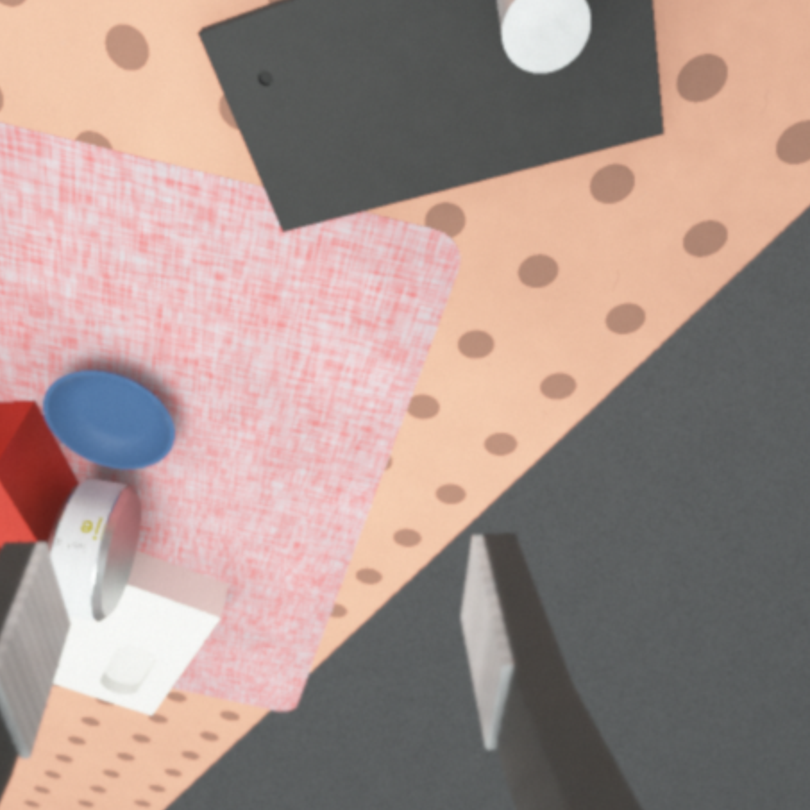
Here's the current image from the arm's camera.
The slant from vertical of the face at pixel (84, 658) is 90 degrees.
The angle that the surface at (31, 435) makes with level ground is 90 degrees.
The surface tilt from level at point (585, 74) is 0 degrees.
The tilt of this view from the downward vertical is 42 degrees.
